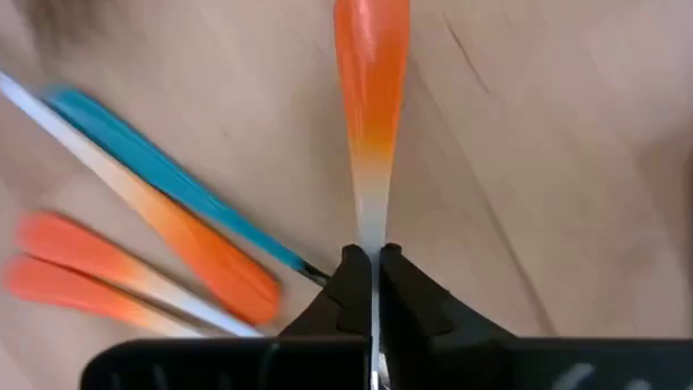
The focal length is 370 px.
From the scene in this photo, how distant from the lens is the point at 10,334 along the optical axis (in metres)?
0.135

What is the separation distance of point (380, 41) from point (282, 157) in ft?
0.153

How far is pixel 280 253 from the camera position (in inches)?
4.94

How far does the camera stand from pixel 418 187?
0.120 metres

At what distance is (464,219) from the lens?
12.2 centimetres

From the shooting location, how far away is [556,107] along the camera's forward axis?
114 millimetres

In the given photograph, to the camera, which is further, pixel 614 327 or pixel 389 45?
pixel 614 327

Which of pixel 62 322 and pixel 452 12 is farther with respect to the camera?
pixel 62 322

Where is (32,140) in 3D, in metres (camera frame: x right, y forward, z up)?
(-0.106, 0.121, 0.018)

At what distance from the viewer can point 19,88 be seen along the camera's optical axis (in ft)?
0.384

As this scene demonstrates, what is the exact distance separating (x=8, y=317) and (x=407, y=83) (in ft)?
0.550

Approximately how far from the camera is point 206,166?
0.396 feet

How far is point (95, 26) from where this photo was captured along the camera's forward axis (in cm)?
11.2

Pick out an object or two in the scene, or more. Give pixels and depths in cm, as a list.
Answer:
- orange-handled utensil [371, 95]: 11.0 cm

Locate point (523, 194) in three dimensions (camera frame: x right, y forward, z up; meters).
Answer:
(0.058, 0.120, 0.000)

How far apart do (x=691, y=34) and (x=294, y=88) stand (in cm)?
12.0

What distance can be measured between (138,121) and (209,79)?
28 mm
